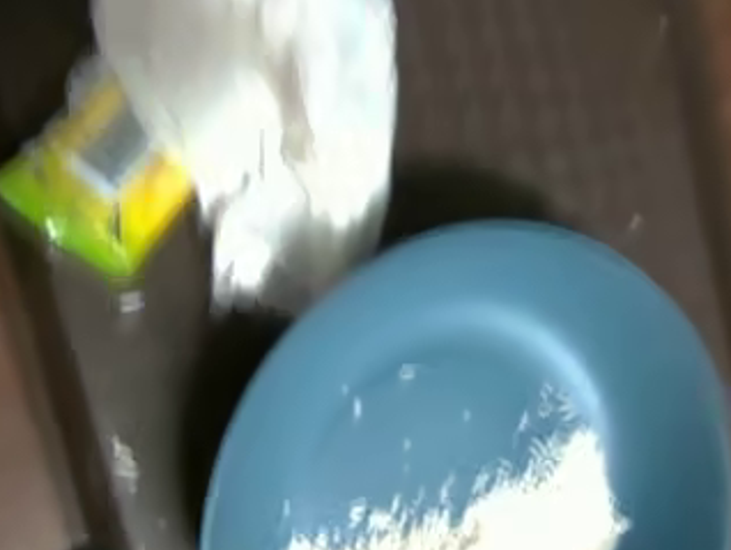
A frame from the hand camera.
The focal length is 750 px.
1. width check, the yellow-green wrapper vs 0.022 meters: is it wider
yes
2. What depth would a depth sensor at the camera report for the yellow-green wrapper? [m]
0.214 meters
